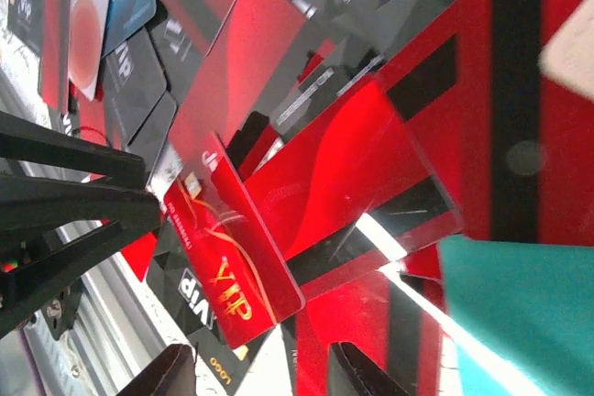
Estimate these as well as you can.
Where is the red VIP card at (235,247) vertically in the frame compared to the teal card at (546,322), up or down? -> up
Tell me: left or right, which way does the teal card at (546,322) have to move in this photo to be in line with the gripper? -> left
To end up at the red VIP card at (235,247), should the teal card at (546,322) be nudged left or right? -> left
